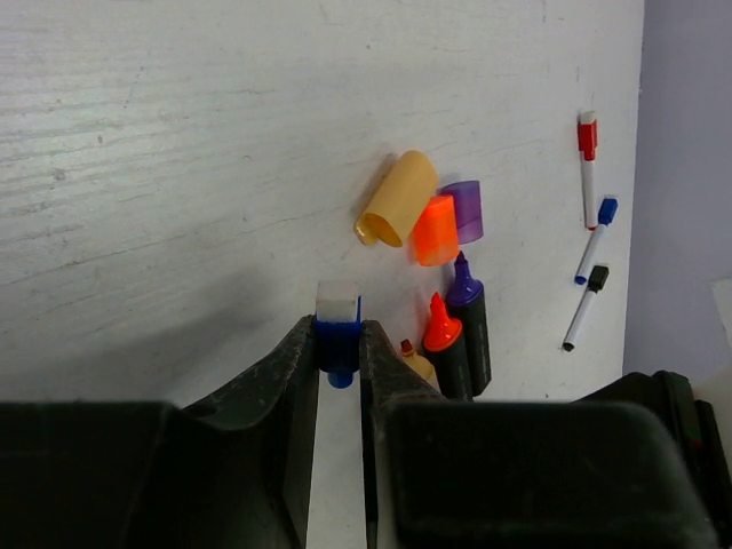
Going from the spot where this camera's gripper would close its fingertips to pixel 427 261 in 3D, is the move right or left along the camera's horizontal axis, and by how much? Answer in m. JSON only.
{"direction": "right", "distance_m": 0.040}

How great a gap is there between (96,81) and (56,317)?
2.48 inches

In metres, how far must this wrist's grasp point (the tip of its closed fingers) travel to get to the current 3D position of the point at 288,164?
0.065

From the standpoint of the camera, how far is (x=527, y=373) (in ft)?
1.219

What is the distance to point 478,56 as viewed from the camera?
251 millimetres

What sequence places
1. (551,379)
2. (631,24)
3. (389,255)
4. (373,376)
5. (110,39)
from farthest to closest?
(631,24) → (551,379) → (389,255) → (110,39) → (373,376)

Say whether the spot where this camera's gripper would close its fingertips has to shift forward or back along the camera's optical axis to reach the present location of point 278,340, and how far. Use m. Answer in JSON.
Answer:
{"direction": "forward", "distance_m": 0.025}

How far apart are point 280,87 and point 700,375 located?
70.5cm

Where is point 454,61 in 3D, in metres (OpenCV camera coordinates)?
(0.051, -0.114, 0.234)

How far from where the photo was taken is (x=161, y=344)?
0.140 m

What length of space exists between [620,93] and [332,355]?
0.474 metres

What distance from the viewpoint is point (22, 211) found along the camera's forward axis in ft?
0.359

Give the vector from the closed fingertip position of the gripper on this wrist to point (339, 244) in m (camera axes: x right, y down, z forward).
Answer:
(-0.002, -0.031, 0.041)

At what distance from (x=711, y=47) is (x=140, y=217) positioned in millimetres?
620

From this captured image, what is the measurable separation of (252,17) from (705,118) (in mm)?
574

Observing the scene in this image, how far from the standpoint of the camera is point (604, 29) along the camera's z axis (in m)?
0.396

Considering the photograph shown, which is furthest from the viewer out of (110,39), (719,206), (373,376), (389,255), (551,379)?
(719,206)

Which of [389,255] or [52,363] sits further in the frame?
[389,255]

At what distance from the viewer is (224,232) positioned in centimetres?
15.1

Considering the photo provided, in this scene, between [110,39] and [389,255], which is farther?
[389,255]

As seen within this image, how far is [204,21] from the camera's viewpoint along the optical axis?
0.444ft

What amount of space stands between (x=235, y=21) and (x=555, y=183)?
0.294 meters

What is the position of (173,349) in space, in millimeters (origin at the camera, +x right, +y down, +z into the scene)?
(-59, 23, 143)

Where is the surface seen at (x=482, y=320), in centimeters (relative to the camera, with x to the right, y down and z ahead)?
(7.3, 2.5, 26.4)

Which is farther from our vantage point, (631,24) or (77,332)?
(631,24)

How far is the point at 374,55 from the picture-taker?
7.50 inches

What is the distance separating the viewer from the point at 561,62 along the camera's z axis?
33.7 centimetres
